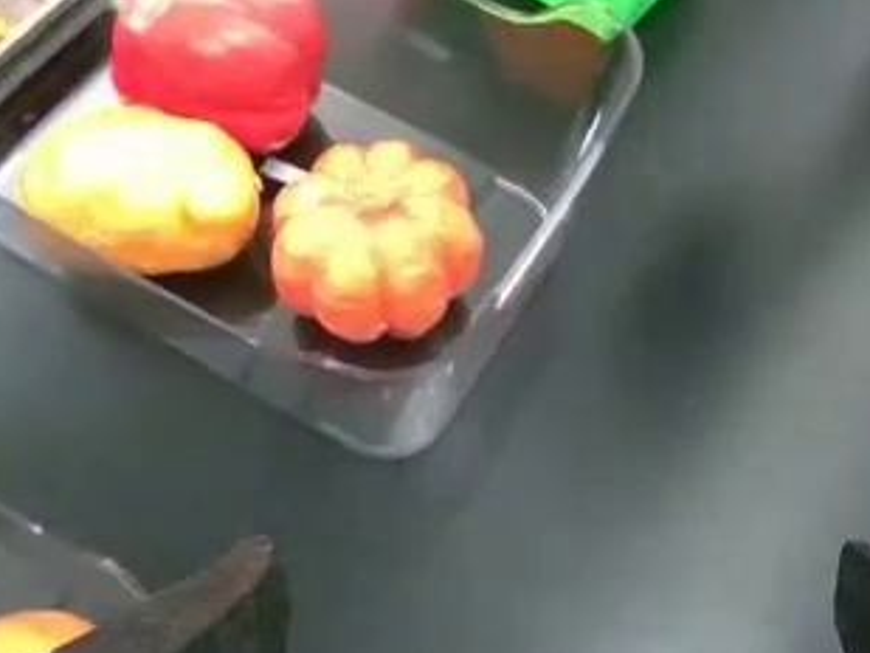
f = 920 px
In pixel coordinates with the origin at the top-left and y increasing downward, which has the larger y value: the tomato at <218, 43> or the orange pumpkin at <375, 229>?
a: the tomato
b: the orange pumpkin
b: the orange pumpkin
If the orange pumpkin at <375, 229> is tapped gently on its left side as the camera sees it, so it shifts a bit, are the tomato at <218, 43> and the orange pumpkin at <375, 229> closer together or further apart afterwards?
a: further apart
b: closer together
a: further apart
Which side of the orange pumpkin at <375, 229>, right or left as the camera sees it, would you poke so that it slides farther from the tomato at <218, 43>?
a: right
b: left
b: left
